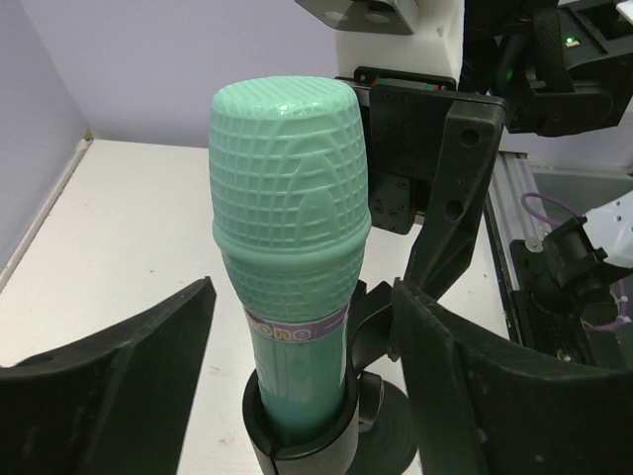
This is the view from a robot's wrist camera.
estimated depth of the surface at column 4, row 183 - 55.3 cm.
distance camera to the surface at column 261, row 398 - 16.2 cm.
closer: the surface at column 171, row 308 or the surface at column 166, row 155 - The surface at column 171, row 308.
est. distance the surface at column 229, row 187 to the surface at column 147, row 143 - 70.0 cm.
the surface at column 229, row 187 depth (from camera) - 9.6 cm.
the surface at column 449, row 435 depth from viewpoint - 8.8 cm.
the surface at column 147, row 143 depth value - 70.9 cm.
